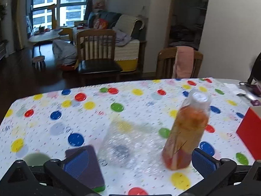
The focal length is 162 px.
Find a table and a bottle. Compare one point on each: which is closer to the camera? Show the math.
Table: pixel (41, 105), depth: about 48.2 cm
Bottle: pixel (187, 134), depth: about 28.7 cm
Compare the depths: 28.7 < 48.2
Closer: bottle
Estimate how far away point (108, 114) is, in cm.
48.8
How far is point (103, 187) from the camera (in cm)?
28.7
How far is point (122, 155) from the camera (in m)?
0.372
